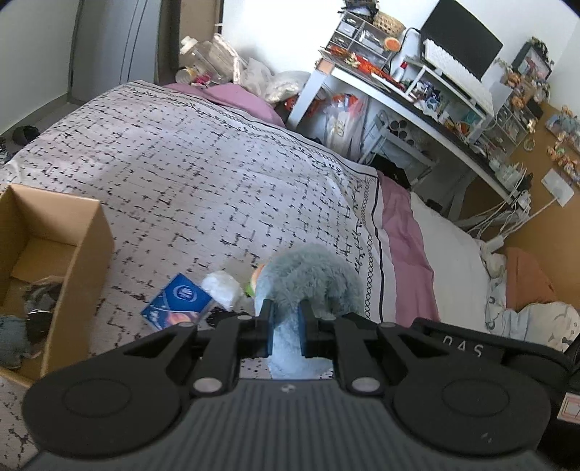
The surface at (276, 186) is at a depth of 50 cm.
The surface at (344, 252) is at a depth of 47 cm.
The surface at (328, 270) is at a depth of 16 cm.
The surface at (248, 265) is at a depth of 37 cm.
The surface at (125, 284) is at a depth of 28 cm.
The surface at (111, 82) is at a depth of 104 cm.
